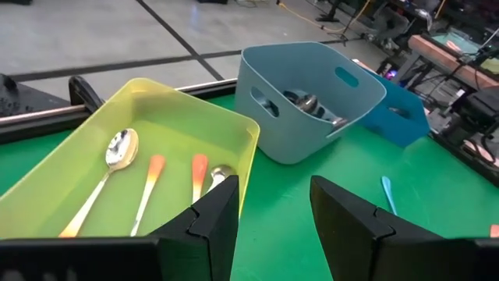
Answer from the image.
In the photo, the shiny spoon bowl near (122, 149) is found to the left of the gripper.
The orange-handled spoon near (158, 161) is located 25.8 centimetres from the end effector's fingertips.
In the left-right direction, the yellow bin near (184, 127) is displaced from the claw by 11.2 centimetres left.
The gripper's remaining advance to be level with the yellow bin is 26.5 centimetres.
